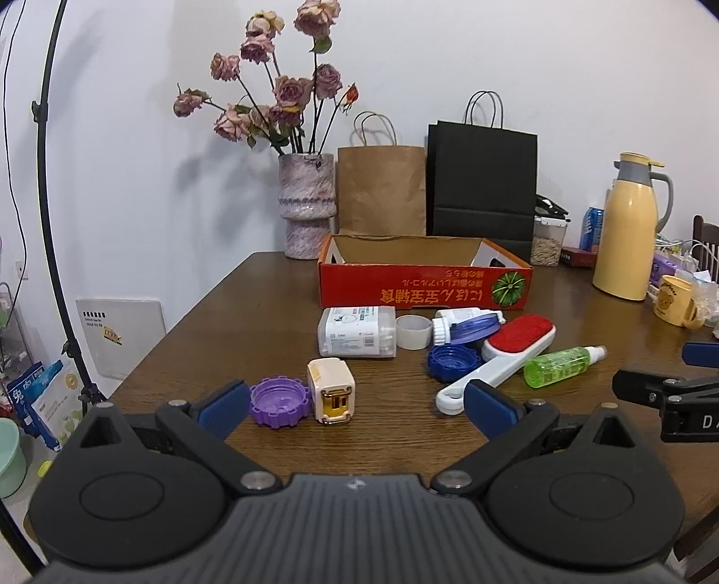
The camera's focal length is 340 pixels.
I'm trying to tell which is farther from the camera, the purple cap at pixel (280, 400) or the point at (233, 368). The point at (233, 368)
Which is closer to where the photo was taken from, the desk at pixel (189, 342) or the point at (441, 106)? The desk at pixel (189, 342)
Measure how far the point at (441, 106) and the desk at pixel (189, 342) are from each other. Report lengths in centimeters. 75.5 cm
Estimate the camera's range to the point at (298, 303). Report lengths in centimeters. 51.3 cm
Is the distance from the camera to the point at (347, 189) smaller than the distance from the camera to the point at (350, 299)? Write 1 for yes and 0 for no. 0
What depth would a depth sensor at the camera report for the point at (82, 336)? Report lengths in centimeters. 96.4 cm
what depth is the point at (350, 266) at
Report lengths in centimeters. 46.1 cm
